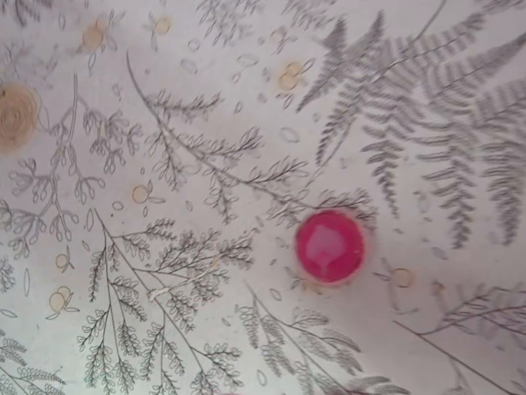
### What gripper opening do I need for the paint jar at (330, 237) (inches)?
Maybe 1.3 inches.

